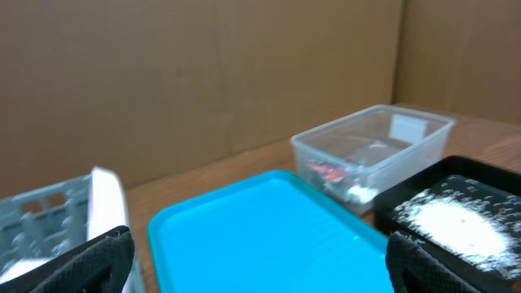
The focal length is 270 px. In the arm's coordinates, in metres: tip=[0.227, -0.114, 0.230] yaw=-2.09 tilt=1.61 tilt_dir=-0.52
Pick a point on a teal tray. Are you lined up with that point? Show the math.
Teal tray: pixel (260, 237)
Where the gripper would land if lowered straight down: below the image
Gap right in the image ≈ -0.017 m
Gap up in the image ≈ 0.256 m
Image right, in the arm's axes = (cos(yaw), sin(yaw)) = (cos(-2.09), sin(-2.09)) = (-0.496, -0.868)
Image up, in the arm's axes = (-sin(yaw), cos(yaw)) = (0.868, -0.496)
Move = gap right × image right + gap up × image up = -0.017 × (-0.496, -0.868) + 0.256 × (0.868, -0.496) = (0.231, -0.112) m
New position = tip + move = (0.227, -0.114) + (0.231, -0.112) = (0.458, -0.226) m
Distance to move = √(0.231² + (-0.112)²) = 0.257 m
Lined up (within 0.02 m)? 0.257 ≥ 0.02, so no
